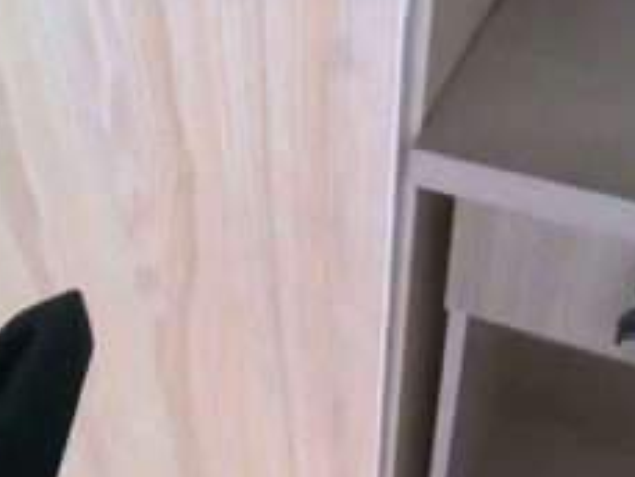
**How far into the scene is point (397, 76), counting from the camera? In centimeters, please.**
I'd estimate 55.4 centimeters.

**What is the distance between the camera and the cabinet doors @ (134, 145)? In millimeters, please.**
Looks like 673 millimeters.

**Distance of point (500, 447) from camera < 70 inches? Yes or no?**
Yes

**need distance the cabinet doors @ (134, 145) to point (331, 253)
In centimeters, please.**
~16.2 centimeters

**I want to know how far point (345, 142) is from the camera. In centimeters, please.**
Its depth is about 59.9 centimeters.

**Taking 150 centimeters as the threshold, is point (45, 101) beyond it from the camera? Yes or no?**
No

